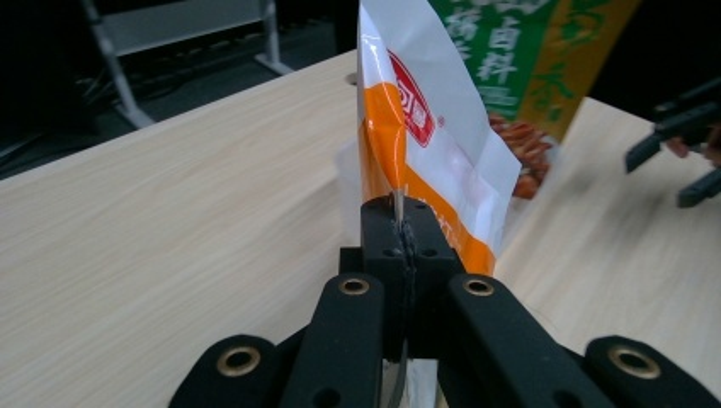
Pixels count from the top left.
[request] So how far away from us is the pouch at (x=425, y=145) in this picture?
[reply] about 0.147 metres
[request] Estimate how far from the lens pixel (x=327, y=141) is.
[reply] about 0.463 metres
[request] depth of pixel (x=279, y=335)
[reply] about 0.284 metres
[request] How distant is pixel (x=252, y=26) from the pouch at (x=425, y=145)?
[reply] about 2.451 metres
